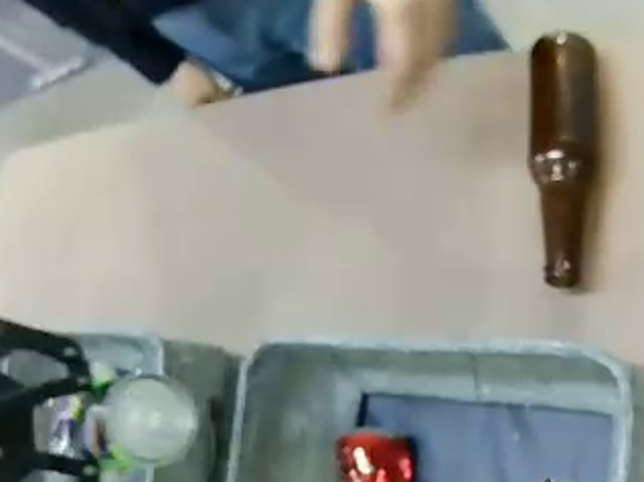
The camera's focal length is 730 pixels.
Does the point at [51, 90] sit beyond the 100 cm mark from the camera? (Y/N) Answer: Y
How far into the scene is the point at [634, 156], counting from the camera (centimeters)? Number only. Answer: 50.9
Please determine how far apart the point at [432, 345] and the point at [51, 90] are. (Unit: centimeters) Number only. Answer: 308.9
How far away from the viewer does the point at [620, 112] sit (centimeters)? Number only. Answer: 53.0
does the point at [49, 43] sit closer to the lens than the point at [426, 418] does
(Y/N) Answer: N
What is the distance between the camera and the point at [389, 45] (centimeters)? Number only. Answer: 49.3
Report the depth value at the point at [432, 345]. (Unit: centimeters) Number only. Answer: 43.7
The point at [426, 418] to the point at [49, 43], how far (centimeters)? Number only. Answer: 336.3
